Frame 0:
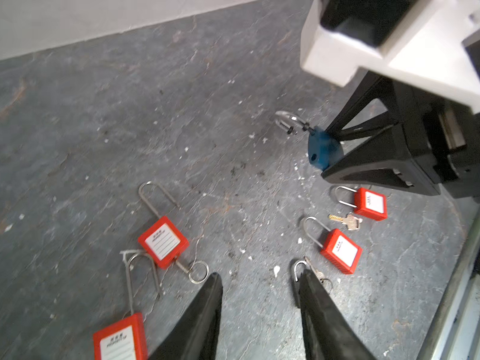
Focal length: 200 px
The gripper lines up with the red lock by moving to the right.
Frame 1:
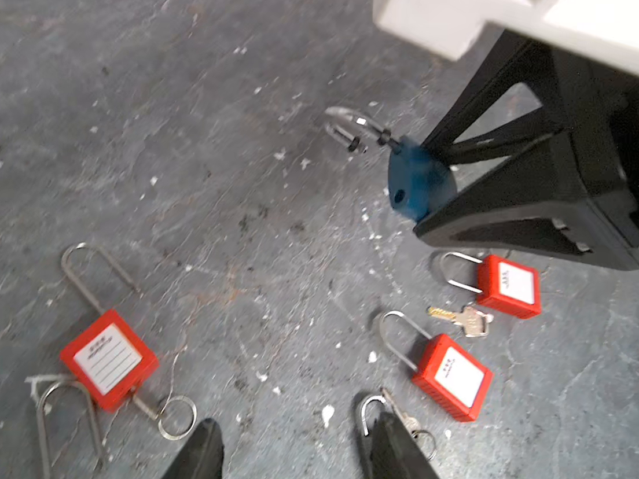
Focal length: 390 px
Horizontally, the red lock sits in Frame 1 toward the right.
